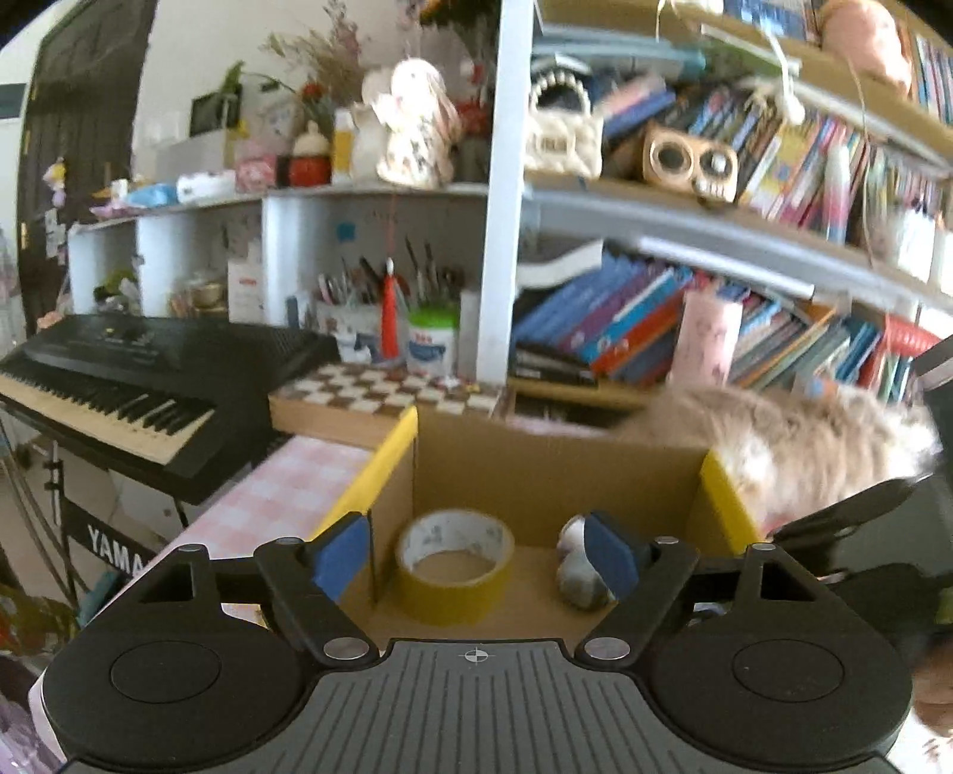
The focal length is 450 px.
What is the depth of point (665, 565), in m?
0.08
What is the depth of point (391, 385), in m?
0.54
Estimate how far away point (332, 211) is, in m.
0.80
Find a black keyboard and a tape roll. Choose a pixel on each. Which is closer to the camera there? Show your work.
Black keyboard: pixel (156, 401), depth ≈ 49.3 cm
Tape roll: pixel (432, 595), depth ≈ 26.4 cm
Depths: 26.4 < 49.3
Closer to the camera: tape roll
